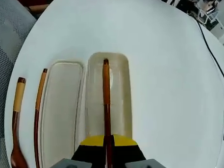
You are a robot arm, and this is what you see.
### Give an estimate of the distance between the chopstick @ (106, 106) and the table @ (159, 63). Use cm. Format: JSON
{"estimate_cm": 12.6}

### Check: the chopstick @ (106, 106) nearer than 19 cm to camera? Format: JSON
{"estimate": true}

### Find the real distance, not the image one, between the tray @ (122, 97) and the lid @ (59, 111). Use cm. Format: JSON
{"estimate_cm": 8.7}

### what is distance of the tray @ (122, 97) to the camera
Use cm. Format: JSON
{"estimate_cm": 13.5}

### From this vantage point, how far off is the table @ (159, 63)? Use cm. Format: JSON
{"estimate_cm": 17.3}

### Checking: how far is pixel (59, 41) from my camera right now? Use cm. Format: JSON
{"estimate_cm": 15.7}

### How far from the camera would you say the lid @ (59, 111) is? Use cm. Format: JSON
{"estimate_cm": 12.3}

